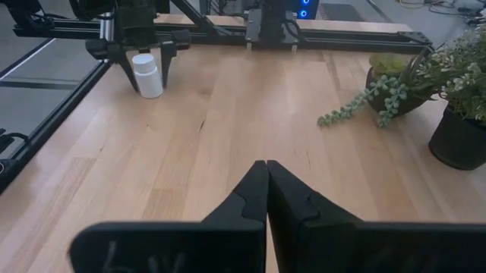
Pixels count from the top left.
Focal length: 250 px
Input: Tell me the move, in the camera's own directions (left/right, up/down, forward/back), that brings the potted plant located at 399,89 to where the white cap located at 144,60 is. Measure in centimeters.
Output: Left: 39.7 centimetres, up: 5.7 centimetres and forward: 4.1 centimetres.
Input: How far should the bottle located at 147,76 move left/right, up/down and forward/back, in the camera's frame, to reach where the potted plant located at 399,89 is? Measure in centimeters.
Output: Right: 39.6 centimetres, down: 3.3 centimetres and back: 5.1 centimetres.
Input: In this gripper camera view, is the white cap located at 144,60 too wide to fit between fingers that open to 5 centimetres? Reply YES or NO.
Output: NO.
Input: Hey, can you tell me if the bottle is wider than 8.1 centimetres? Reply YES or NO.
Output: NO.
